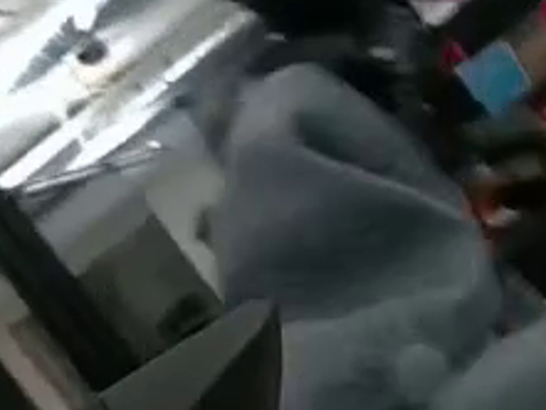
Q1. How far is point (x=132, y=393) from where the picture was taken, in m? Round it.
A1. 0.08

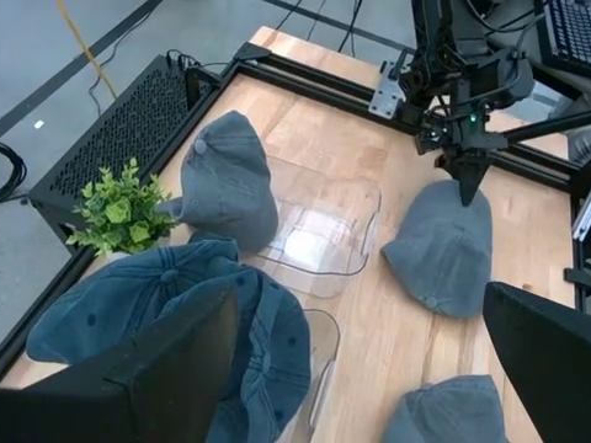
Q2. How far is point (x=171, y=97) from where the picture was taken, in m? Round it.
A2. 1.16

